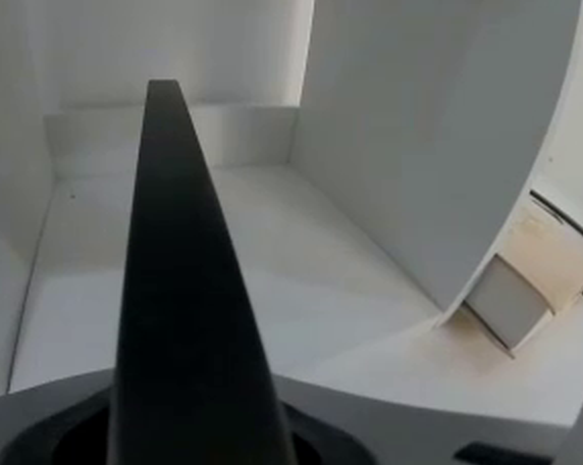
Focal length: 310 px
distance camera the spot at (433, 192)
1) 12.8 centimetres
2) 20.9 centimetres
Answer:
2
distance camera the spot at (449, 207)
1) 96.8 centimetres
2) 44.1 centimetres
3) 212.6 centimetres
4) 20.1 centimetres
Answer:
4
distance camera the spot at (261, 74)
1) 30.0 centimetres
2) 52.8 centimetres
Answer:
1
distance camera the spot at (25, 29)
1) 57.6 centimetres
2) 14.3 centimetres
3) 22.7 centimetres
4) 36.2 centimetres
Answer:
2
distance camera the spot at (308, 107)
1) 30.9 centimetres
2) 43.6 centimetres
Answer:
1
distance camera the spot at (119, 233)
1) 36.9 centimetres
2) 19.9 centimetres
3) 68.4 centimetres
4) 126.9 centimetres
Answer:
2
